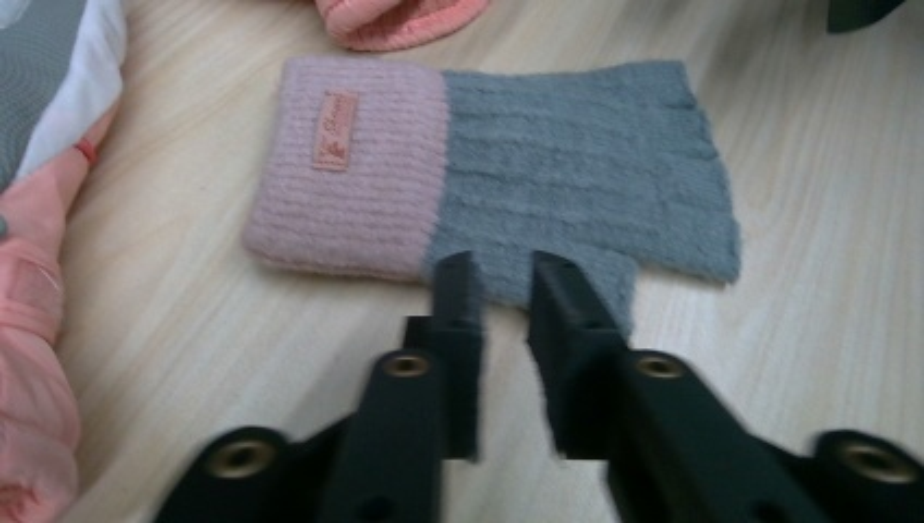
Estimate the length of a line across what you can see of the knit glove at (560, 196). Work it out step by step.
Actual size ≈ 15.4 cm
Edges: (258, 193), (729, 199)
Size in pixels = √((729 − 258)² + (199 − 193)²) = 471 px
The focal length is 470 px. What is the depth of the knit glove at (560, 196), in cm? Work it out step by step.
Depth = focal length × actual size / size in pixels = 470 × 15.4 / 471 = 15.4 cm
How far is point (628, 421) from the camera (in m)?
0.07
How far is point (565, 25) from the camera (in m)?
0.21
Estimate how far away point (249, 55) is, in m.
0.18
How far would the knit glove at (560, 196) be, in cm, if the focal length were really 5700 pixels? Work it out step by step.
Depth = focal length × actual size / size in pixels = 5700 × 15.4 / 471 = 186.4 cm
